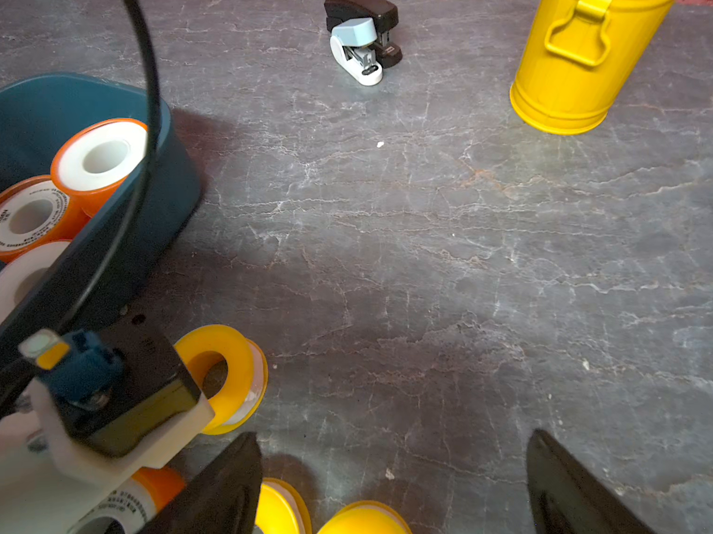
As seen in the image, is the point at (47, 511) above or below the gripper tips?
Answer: below
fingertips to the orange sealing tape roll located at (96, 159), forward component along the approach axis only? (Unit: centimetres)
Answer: approximately 18 cm
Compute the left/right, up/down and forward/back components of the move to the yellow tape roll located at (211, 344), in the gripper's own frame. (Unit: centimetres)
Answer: 11 cm to the left, 4 cm down and 9 cm forward
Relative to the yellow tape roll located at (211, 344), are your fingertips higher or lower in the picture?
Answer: lower
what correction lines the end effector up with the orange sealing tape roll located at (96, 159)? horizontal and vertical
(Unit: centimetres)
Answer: 22 cm to the left and 5 cm up
